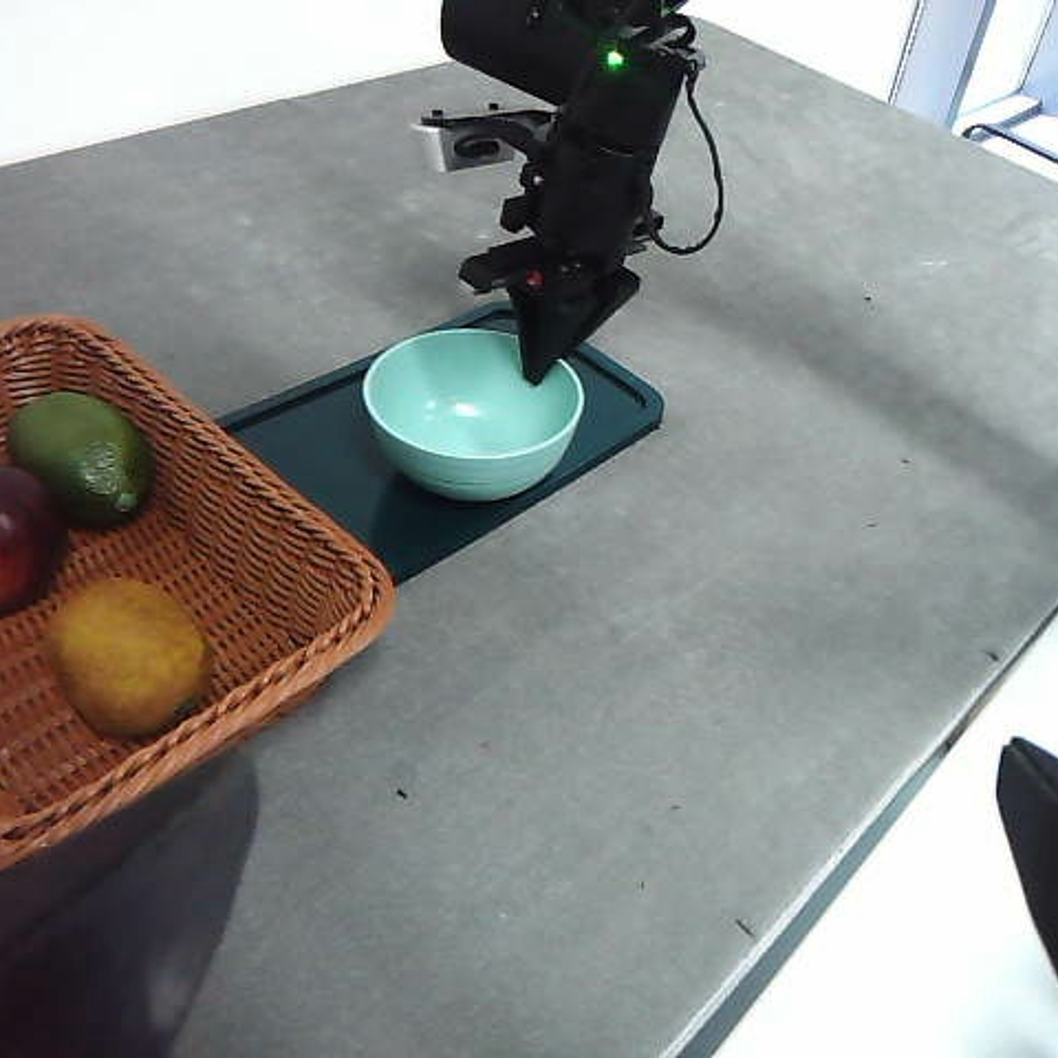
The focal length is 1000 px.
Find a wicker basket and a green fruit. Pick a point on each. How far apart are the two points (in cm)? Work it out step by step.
Wicker basket: pixel (289, 596), depth ≈ 47.7 cm
Green fruit: pixel (69, 439), depth ≈ 48.3 cm
Gap in the image plane ≈ 13.1 cm
Depth gap = 48.3 − 47.7 = 0.6 cm
Straight-line distance = √(gap in the image plane² + depth gap²) = √(13.1² + 0.6²) = 13.1 cm
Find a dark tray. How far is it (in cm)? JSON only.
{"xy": [309, 430], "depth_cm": 59.7}
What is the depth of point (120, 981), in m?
0.10
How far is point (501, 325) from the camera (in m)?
0.70
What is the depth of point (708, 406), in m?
0.67
